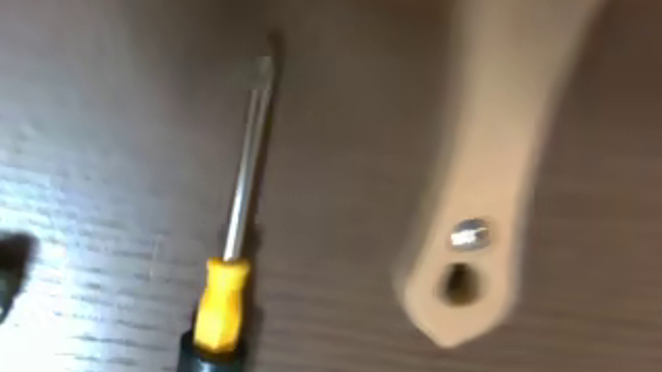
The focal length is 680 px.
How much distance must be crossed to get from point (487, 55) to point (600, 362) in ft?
0.317

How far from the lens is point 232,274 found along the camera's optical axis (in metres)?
0.163

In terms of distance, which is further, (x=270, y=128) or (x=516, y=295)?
(x=516, y=295)

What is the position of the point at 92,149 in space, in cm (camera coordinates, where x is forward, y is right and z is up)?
(15.8, -5.8, 0.9)

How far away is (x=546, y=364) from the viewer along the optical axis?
0.639ft

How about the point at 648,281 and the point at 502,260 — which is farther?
the point at 648,281

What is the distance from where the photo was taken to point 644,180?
18.2 centimetres

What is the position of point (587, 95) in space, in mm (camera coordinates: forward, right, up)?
(173, 58, 21)

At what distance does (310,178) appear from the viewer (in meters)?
0.169

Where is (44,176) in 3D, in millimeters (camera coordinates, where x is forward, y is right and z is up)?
(158, -70, 3)

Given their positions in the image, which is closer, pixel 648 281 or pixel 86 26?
pixel 86 26

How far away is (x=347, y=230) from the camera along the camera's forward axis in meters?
0.174

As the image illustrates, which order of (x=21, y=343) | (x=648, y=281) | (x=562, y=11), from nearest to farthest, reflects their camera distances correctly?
(x=562, y=11), (x=21, y=343), (x=648, y=281)

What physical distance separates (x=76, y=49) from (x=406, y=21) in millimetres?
75

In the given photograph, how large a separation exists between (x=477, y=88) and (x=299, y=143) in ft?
0.135

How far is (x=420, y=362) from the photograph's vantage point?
0.621 ft

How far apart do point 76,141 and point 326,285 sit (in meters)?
0.073

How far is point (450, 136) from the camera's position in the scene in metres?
0.164

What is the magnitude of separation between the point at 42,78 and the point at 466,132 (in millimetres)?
97

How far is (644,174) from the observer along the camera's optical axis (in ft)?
0.595

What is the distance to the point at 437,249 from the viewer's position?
162 mm

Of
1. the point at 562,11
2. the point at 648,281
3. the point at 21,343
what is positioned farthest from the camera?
the point at 648,281

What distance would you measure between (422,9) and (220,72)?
0.047 meters
